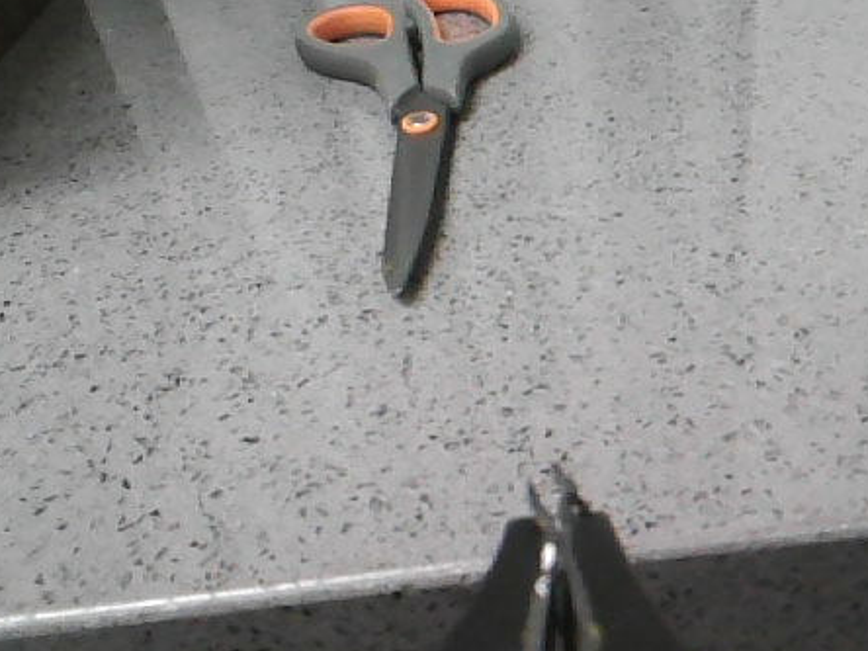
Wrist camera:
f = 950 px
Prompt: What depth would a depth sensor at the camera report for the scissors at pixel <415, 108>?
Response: Its depth is about 30.0 cm.

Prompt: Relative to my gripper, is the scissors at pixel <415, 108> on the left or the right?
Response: I'm going with left.

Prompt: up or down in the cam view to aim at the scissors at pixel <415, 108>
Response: Move the hand up.

